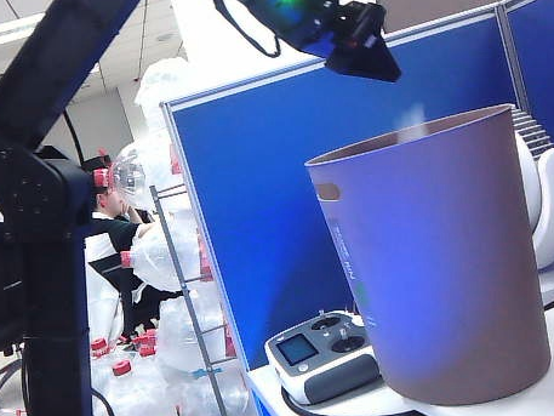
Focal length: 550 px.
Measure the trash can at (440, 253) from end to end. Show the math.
Real size ~ 30.1 cm
Edge pixels: (406, 128), (481, 402)
Size in the image = sqrt((481 - 406)**2 + (402 - 128)**2) = 284 px
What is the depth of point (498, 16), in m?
0.925
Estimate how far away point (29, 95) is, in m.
0.460
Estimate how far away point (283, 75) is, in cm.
87.1
